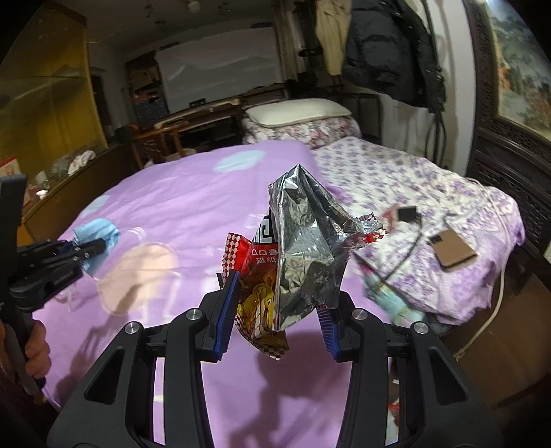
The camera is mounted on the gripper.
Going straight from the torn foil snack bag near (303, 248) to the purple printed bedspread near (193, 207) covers 374 millimetres.
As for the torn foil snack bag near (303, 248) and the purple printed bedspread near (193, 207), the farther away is the purple printed bedspread.
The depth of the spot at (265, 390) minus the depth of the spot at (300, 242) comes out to 53 millimetres.
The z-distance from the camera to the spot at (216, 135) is 3002 millimetres.
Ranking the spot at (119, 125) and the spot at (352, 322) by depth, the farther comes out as the spot at (119, 125).
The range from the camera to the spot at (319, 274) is 72 millimetres.
